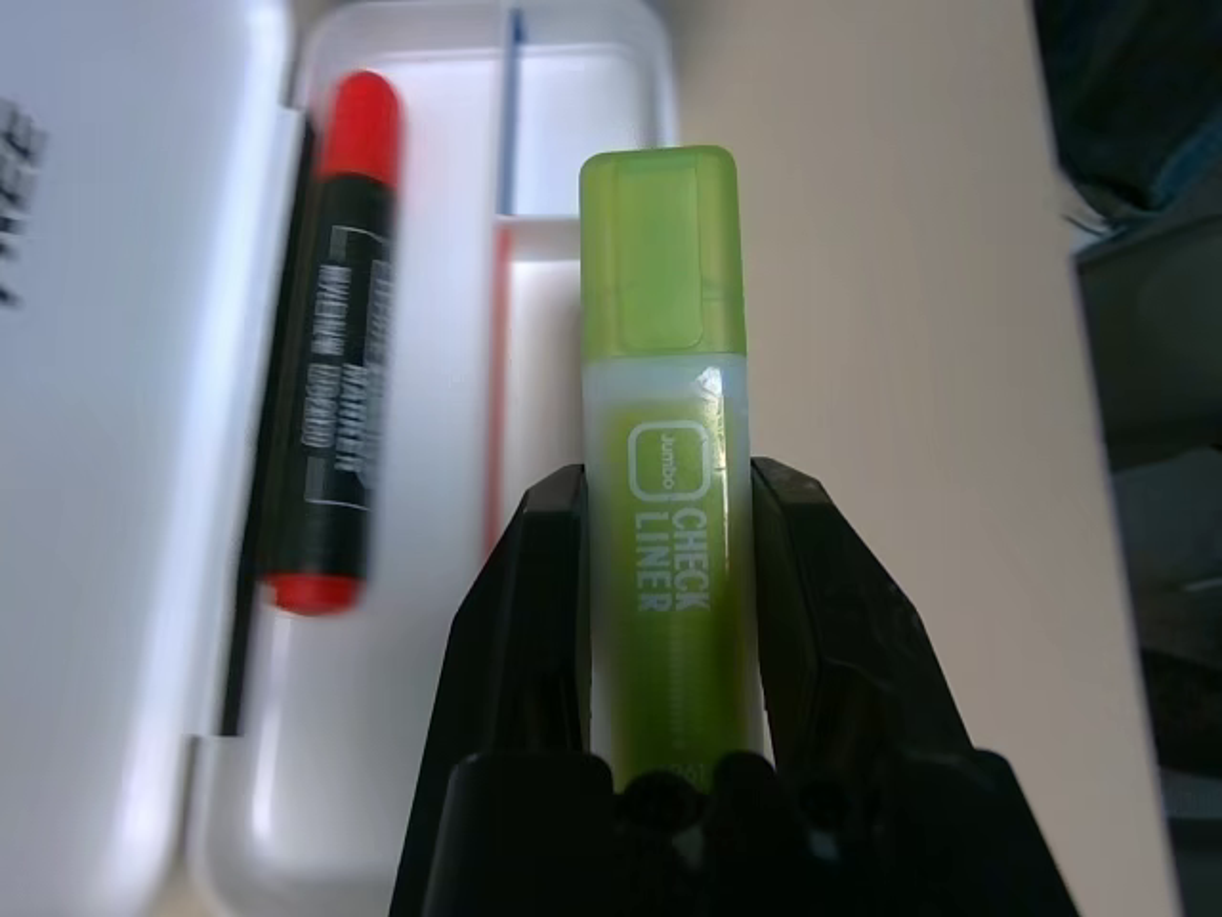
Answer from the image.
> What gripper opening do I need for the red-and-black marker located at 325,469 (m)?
0.019 meters
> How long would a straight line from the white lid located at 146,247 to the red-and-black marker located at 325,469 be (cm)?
5.3 centimeters
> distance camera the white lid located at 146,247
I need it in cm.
14.0 centimeters
